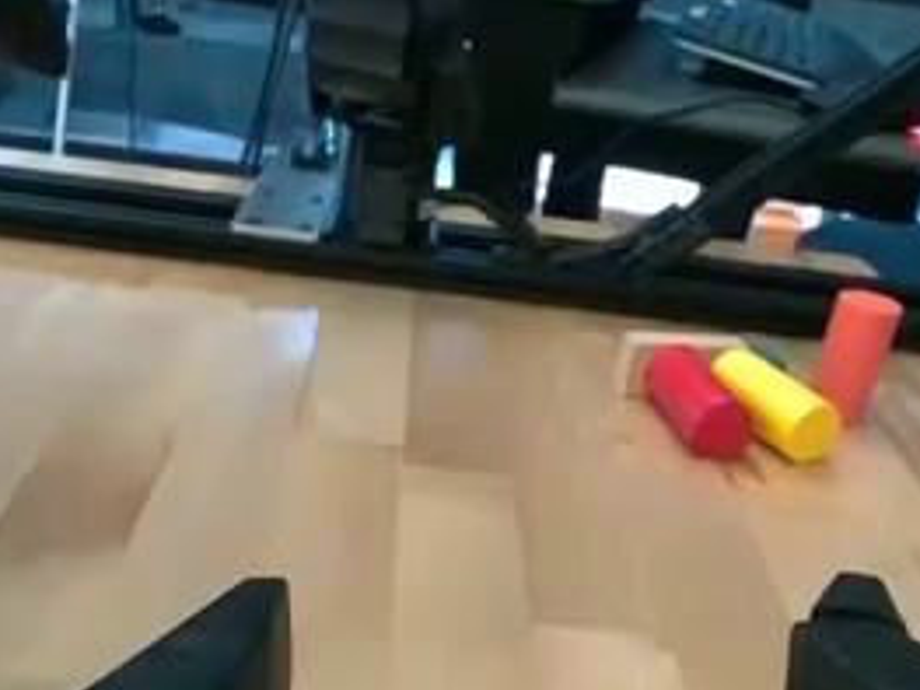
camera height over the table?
approx. 22.8 cm
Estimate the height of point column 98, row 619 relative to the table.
approx. 0.0 cm
